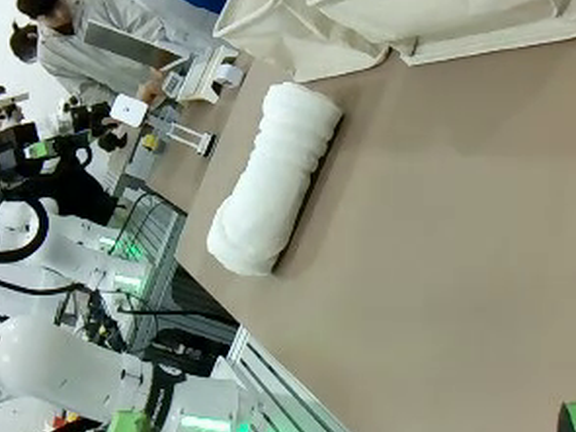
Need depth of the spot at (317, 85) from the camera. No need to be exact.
About 89 cm.
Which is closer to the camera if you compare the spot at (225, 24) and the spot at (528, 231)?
The spot at (528, 231).
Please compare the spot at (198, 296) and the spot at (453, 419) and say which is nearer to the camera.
The spot at (453, 419).
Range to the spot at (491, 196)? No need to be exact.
About 47 cm.
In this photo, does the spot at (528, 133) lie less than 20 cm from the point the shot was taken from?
No.
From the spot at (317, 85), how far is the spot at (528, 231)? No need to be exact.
About 51 cm.
